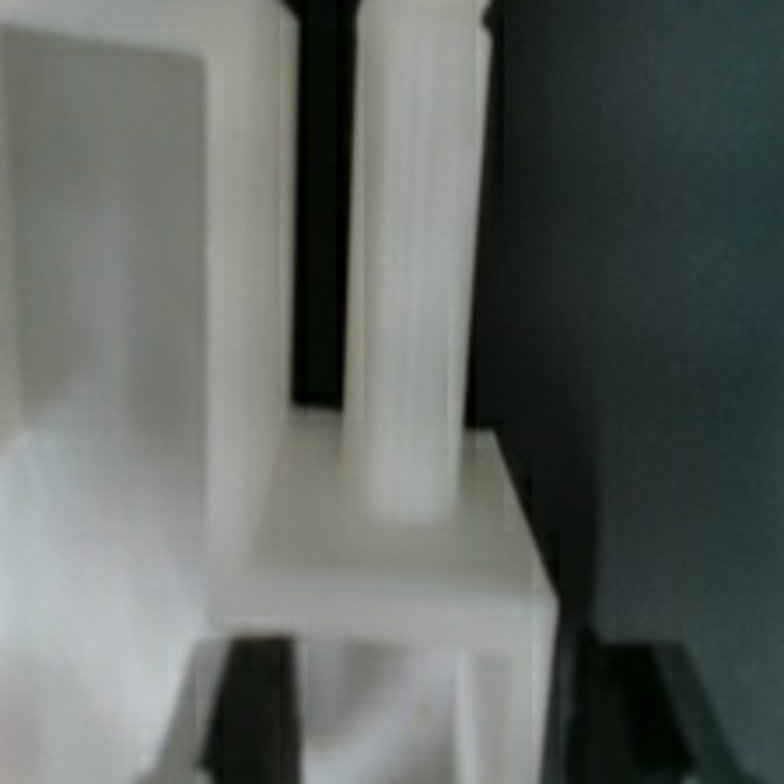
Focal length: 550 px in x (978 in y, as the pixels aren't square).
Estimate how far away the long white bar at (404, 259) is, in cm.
6.2
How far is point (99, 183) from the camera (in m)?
0.074
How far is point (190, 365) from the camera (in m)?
0.079
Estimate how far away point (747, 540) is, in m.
0.090
